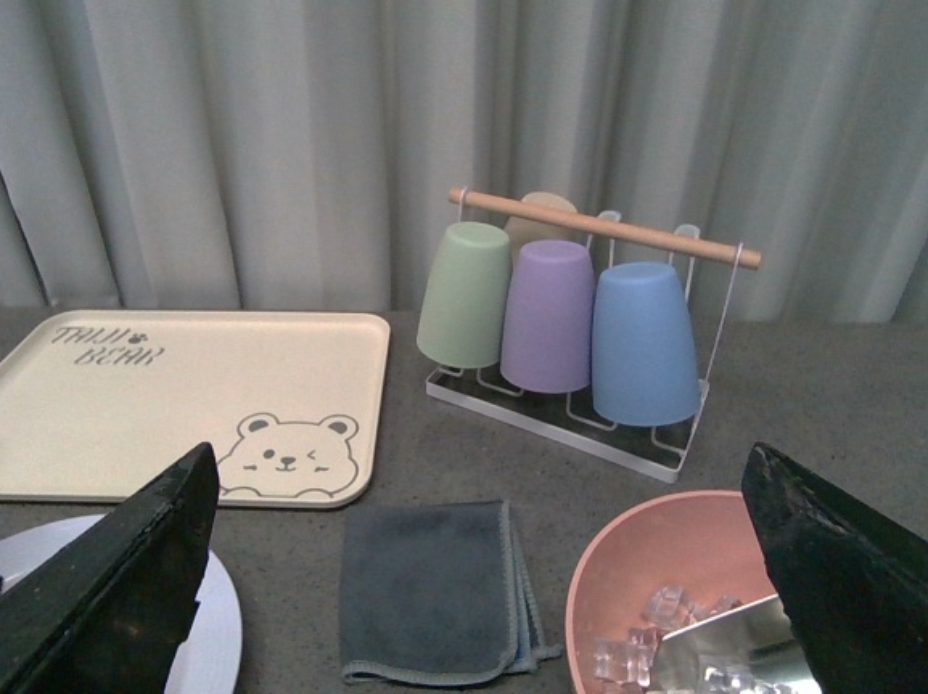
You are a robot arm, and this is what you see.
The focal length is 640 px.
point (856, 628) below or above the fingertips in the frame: below
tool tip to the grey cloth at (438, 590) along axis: 194 millimetres
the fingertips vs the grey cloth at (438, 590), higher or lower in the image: higher
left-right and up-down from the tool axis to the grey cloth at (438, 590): 7 millimetres to the right, 292 millimetres down
